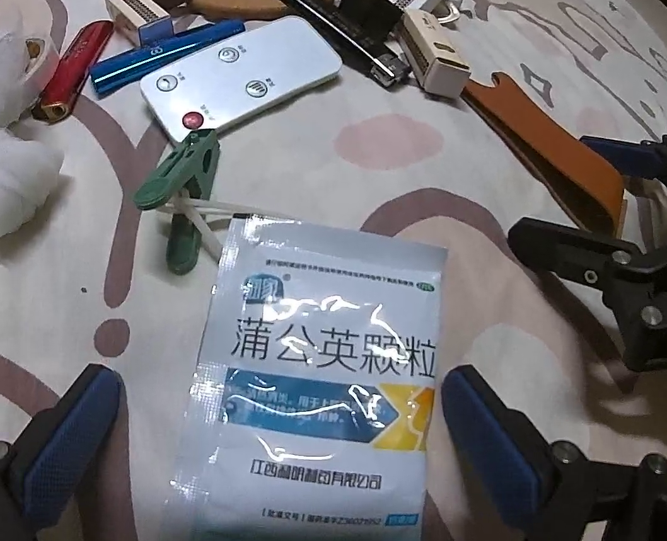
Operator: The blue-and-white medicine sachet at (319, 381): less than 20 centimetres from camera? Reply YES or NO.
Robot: YES
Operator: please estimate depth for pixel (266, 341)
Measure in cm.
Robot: 10.0 centimetres
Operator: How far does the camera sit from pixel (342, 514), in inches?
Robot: 3.3 inches
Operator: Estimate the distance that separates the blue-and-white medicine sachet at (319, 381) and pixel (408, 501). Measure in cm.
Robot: 4.1 centimetres
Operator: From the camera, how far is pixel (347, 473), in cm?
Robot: 8.8 centimetres
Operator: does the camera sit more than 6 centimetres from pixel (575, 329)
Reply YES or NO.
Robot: YES
